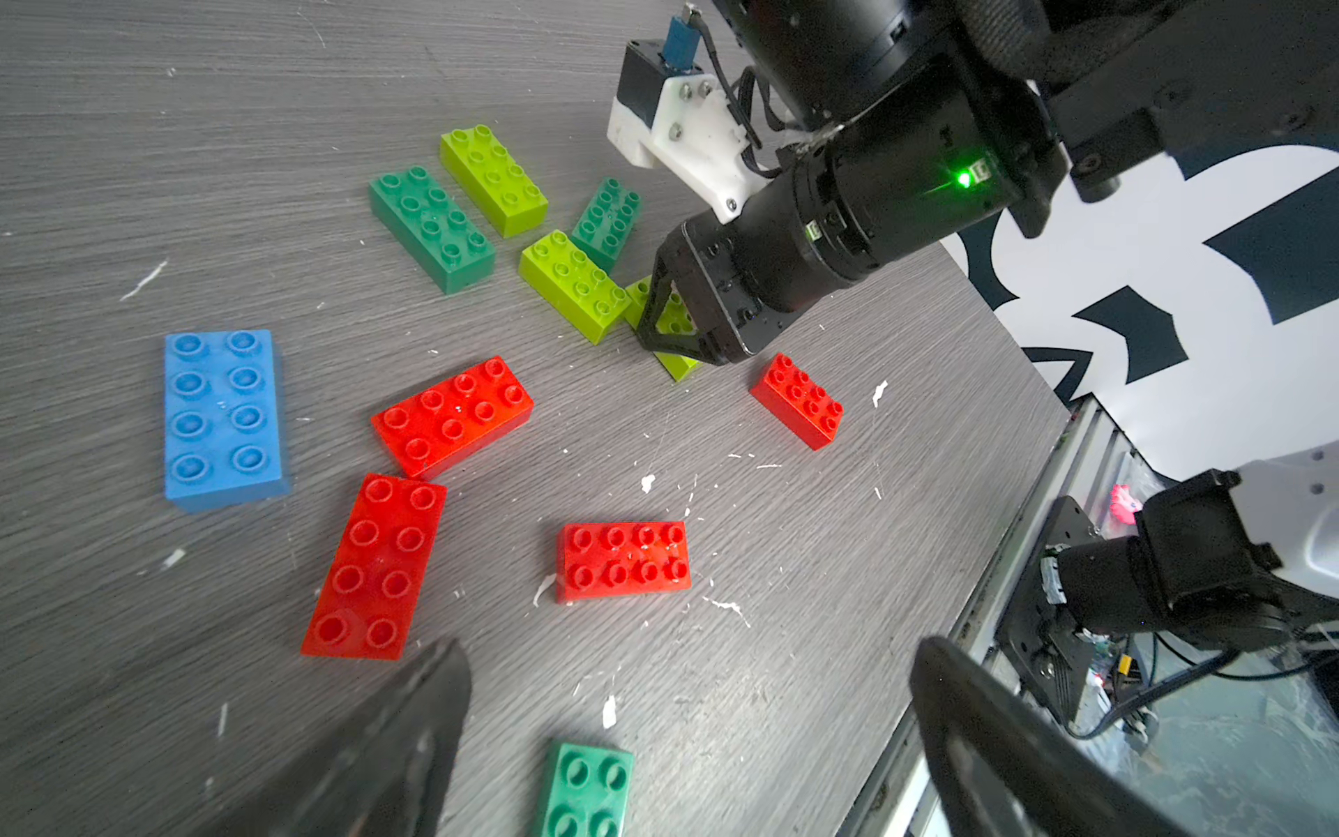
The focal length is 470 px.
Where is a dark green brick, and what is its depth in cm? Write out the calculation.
Location: (587, 789)
Edges: (541, 787), (628, 802)
Span in pixels = √((628 − 541)² + (802 − 787)²) = 88 px
True span ≈ 3.5 cm
Distance = focal length × true span ÷ span in pixels = 470 × 3.5 ÷ 88 = 18.7 cm
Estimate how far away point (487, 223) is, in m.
0.296
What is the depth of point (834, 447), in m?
0.354
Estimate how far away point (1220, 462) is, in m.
0.556
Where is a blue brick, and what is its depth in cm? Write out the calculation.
Location: (222, 416)
Edges: (209, 332), (229, 505)
Span in pixels = √((229 − 209)² + (505 − 332)²) = 174 px
True span ≈ 6.5 cm
Distance = focal length × true span ÷ span in pixels = 470 × 6.5 ÷ 174 = 17.6 cm
